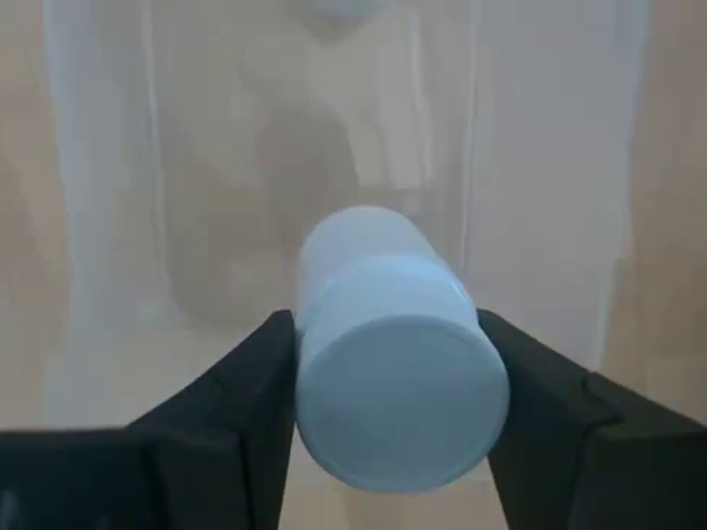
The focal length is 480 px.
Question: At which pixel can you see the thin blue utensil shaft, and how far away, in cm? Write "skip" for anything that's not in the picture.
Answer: skip

